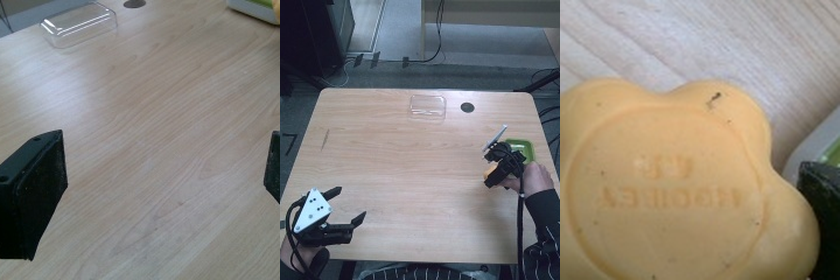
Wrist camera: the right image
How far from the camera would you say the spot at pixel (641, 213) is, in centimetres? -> 6.4 centimetres
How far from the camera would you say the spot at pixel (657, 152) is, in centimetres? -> 6.8 centimetres
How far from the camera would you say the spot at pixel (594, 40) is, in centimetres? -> 14.6 centimetres
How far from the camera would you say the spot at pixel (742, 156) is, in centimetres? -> 7.1 centimetres
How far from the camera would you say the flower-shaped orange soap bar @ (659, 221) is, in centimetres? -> 6.4 centimetres
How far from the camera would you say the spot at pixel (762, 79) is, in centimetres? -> 15.9 centimetres
